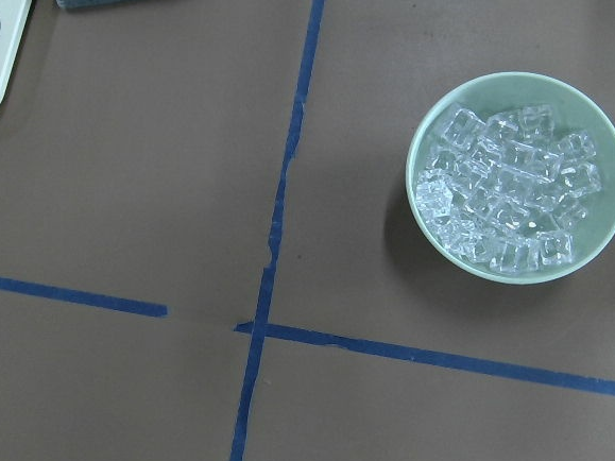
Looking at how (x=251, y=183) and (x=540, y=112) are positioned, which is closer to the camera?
(x=540, y=112)

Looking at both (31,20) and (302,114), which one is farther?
(31,20)

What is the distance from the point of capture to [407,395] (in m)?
0.351

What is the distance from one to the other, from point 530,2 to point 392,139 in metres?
0.153

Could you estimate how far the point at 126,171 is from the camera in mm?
394

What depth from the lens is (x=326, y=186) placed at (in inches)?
14.80

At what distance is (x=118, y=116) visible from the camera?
0.400 metres

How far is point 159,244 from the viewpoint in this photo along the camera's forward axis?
0.384 metres

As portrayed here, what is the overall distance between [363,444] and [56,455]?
23.0cm

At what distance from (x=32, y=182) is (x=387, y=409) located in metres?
0.329

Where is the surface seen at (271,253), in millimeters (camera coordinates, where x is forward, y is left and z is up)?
(374, 27, -17)

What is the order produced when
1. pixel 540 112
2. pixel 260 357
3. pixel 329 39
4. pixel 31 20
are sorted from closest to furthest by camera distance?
pixel 540 112
pixel 260 357
pixel 329 39
pixel 31 20

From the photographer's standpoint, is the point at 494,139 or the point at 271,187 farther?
the point at 271,187

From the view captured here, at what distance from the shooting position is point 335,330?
14.25 inches

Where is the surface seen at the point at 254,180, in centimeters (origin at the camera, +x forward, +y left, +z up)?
(38.2, 4.1, 3.9)

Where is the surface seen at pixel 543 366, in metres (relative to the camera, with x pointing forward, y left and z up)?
(0.344, -0.167, -0.097)

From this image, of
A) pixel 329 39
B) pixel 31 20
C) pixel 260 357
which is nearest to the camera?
pixel 260 357

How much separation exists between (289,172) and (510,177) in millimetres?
160

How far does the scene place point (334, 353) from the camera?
360mm

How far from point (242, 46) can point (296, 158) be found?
4.11 inches

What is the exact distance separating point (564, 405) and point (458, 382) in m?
0.074

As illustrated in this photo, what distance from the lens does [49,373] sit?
1.246 feet

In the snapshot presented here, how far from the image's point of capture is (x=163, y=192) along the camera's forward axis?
388 mm
